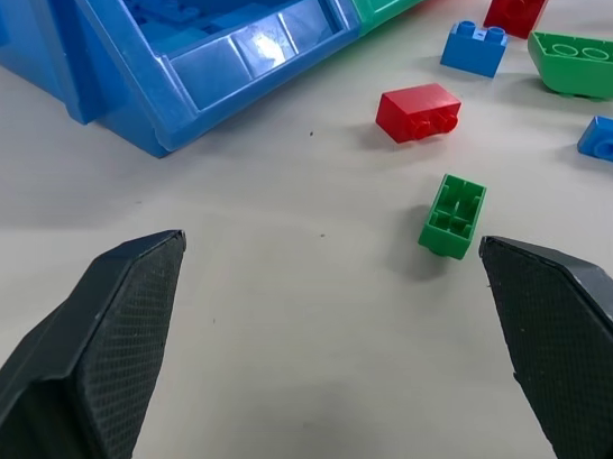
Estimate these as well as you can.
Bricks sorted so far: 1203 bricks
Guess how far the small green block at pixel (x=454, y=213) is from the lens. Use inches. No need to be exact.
The camera is 6 inches from the small green block at pixel (x=454, y=213).
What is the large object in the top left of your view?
A blue plastic bin
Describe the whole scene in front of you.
I'm looking down at a pale, flat surface with several red, green and blue toy building bricks scattered toward the right and upper right. Part of a blue plastic bin is at the upper left, with a green piece beside it. My two dark gripper fingers show at the lower left and lower right, with open space between them.
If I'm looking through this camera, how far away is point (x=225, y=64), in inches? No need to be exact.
It's roughly 7 inches from the lens.
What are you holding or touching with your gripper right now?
Nothing; the gripper is open and empty
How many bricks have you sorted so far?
1203 bricks
